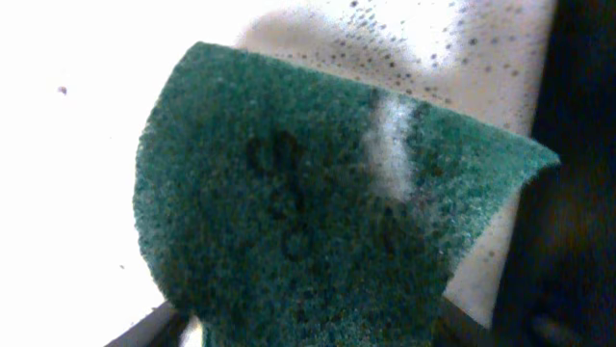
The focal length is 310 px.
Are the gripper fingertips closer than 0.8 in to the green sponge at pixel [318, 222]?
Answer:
nope
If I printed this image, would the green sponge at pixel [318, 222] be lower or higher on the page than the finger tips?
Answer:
higher
